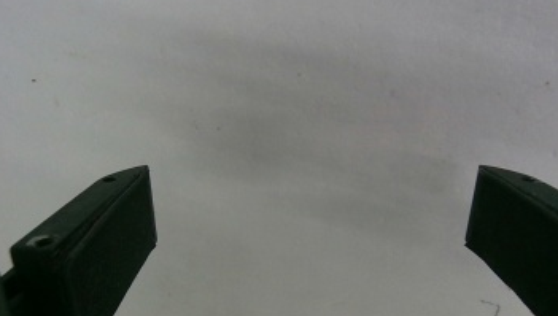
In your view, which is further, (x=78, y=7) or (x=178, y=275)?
(x=178, y=275)

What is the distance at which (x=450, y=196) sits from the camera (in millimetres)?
113

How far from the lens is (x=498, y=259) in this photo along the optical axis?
0.267 feet

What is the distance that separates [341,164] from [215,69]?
2.09 inches

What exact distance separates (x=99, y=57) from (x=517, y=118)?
139mm

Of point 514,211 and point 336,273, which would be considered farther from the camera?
point 336,273

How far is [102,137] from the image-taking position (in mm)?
131

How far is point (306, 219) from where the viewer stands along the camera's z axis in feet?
0.409

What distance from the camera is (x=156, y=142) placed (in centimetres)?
12.7

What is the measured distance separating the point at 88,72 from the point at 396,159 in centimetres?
11.3

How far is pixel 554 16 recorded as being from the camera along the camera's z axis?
0.095 m

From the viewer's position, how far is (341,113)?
4.43 inches

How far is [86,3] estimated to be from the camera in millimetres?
118

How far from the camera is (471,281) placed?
0.120m

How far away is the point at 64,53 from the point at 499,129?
15.0cm

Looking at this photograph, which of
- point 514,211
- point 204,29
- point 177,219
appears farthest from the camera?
point 177,219

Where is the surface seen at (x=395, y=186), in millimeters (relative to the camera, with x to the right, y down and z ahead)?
(39, 10, 116)

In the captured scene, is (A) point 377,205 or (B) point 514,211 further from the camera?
(A) point 377,205

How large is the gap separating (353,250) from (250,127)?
0.188 ft

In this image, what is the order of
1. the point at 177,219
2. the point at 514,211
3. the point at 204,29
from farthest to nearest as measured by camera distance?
the point at 177,219 > the point at 204,29 > the point at 514,211

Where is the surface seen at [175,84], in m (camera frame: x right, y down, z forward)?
(-0.036, -0.025, 0.120)

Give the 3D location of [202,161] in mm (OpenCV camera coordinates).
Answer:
(-28, 1, 126)
